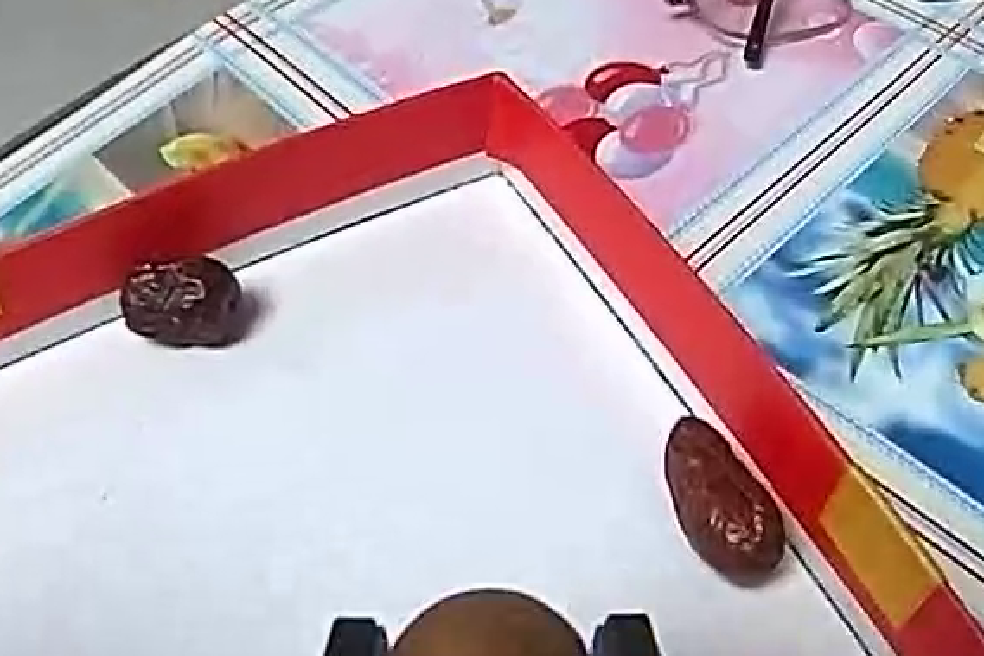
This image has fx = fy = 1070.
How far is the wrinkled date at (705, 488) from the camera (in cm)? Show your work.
Physical size ≈ 2.9 cm
Edge pixels: (668, 443), (772, 570)
Size in the image = √((772 − 668)² + (570 − 443)²) = 164 px
Distance from the camera = focal length × physical size / size in the image = 1070 × 2.9 / 164 = 18.9 cm
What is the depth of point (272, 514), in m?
0.193
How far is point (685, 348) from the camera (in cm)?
19.7
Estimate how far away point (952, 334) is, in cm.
21.1
